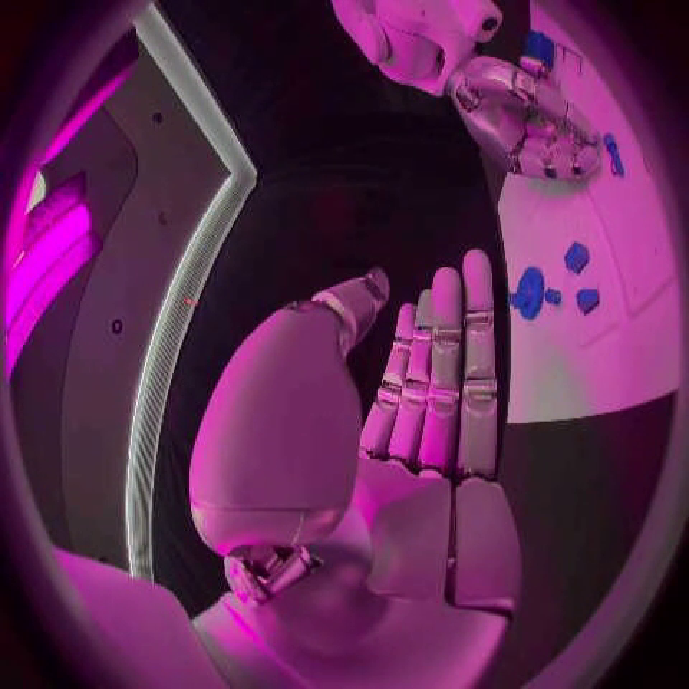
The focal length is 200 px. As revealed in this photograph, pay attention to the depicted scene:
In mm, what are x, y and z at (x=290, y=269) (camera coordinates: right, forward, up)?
(-260, 860, 281)

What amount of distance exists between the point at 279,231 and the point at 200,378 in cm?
105.1

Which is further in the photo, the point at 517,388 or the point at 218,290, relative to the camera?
the point at 218,290

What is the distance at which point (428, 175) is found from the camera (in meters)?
0.582

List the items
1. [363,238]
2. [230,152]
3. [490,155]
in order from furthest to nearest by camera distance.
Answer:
[230,152] > [363,238] > [490,155]

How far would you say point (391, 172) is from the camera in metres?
0.657

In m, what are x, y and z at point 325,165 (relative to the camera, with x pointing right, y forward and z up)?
(-0.116, 0.861, 0.745)

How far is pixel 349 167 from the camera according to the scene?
0.774 m

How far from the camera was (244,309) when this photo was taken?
3.351ft

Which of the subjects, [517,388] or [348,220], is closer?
[517,388]

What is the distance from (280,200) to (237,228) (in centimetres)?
49.1

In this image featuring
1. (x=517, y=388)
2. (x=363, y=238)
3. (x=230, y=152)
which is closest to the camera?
(x=517, y=388)

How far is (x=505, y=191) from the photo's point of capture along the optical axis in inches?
8.99

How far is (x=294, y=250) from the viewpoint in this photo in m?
0.867

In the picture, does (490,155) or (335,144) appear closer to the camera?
(490,155)

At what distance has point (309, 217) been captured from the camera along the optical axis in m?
0.854

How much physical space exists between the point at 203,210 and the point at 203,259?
32.7 cm

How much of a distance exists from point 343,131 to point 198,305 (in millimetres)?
1559

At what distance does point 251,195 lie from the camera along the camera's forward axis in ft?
4.039

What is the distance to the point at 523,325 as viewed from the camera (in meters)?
0.196

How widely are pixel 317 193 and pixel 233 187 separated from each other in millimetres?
916

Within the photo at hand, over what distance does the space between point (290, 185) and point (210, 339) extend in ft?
3.256

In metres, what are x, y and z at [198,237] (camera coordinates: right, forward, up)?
(-1.200, 1.241, 0.700)
